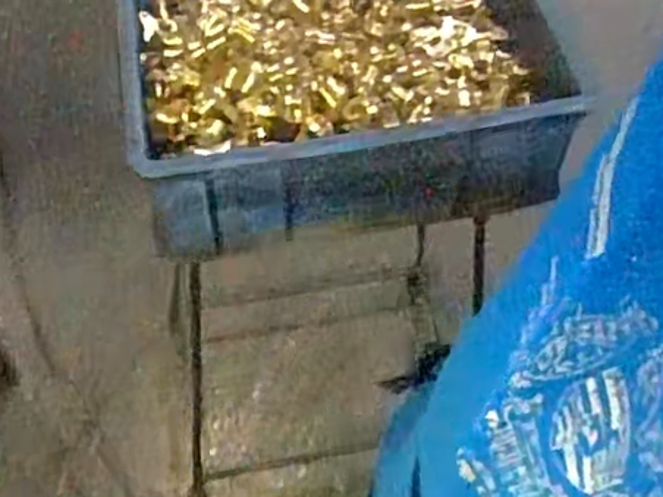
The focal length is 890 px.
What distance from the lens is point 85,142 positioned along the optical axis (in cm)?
110.2

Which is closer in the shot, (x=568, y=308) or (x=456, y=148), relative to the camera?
(x=568, y=308)

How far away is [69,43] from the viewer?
98.0 cm

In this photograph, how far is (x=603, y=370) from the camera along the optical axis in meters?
0.301

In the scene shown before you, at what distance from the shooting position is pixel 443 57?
0.867 m

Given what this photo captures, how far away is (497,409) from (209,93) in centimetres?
52.3

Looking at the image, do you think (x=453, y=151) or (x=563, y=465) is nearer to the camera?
(x=563, y=465)

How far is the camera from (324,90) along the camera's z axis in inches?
30.93

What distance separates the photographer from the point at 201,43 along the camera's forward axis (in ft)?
2.662

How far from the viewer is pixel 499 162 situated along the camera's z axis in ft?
2.614

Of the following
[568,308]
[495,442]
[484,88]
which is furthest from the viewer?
[484,88]

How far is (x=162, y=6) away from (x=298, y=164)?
0.270 m

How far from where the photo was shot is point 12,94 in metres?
1.019

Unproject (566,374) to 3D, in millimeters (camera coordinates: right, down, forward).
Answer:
(82, 43, 316)

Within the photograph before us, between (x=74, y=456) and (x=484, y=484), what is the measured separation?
3.689ft

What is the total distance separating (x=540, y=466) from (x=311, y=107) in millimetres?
496

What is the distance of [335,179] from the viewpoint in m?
0.792

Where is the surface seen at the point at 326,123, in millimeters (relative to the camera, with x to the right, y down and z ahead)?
(-4, -110, 772)

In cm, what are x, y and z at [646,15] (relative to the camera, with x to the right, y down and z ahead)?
(30.4, -22.6, 84.6)

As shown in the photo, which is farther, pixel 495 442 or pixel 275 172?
pixel 275 172

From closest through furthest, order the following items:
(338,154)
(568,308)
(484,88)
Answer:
(568,308) < (338,154) < (484,88)

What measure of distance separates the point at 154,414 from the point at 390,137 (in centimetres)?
80.0
